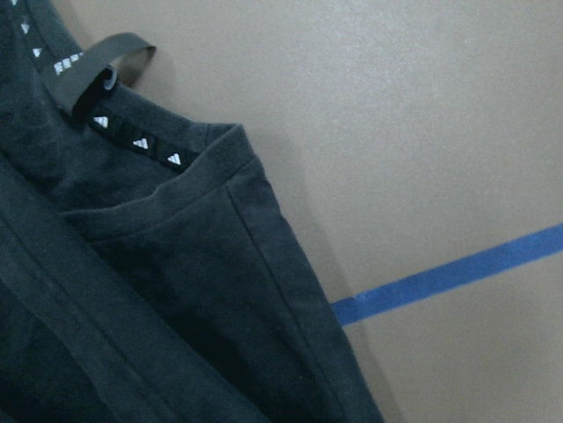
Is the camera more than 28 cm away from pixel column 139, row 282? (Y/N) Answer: N
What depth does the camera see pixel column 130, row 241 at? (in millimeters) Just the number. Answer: 172
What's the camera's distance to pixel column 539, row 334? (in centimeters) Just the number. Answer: 15.1
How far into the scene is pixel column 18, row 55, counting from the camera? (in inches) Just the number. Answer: 8.1
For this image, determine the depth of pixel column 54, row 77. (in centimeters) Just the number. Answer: 18.9
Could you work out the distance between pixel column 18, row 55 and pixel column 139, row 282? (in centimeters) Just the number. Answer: 13.6
